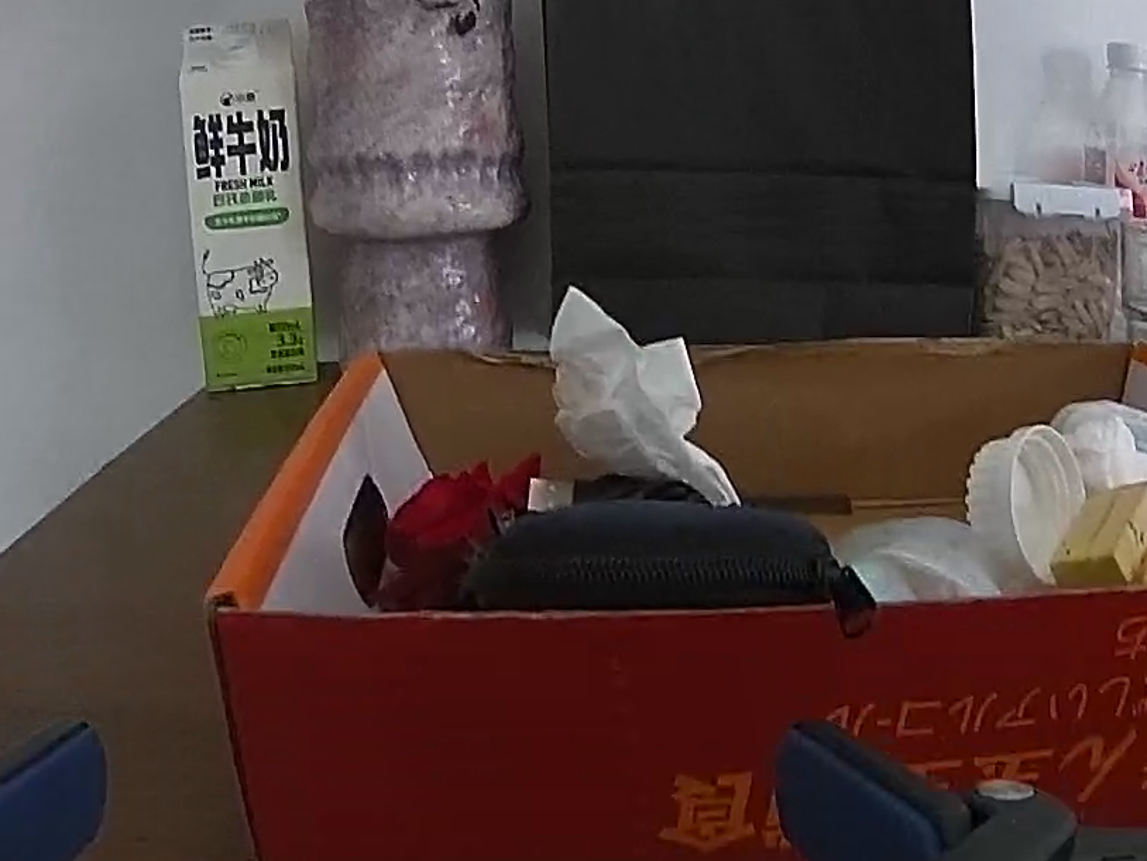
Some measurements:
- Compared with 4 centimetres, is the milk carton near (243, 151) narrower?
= nope
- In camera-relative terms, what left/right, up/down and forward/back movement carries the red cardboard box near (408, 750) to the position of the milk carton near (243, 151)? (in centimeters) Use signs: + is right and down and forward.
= (-11.5, -24.7, 41.6)
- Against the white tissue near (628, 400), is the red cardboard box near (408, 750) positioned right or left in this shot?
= left
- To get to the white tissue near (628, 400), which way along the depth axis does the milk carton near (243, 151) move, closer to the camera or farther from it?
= closer
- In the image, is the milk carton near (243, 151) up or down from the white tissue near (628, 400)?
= up
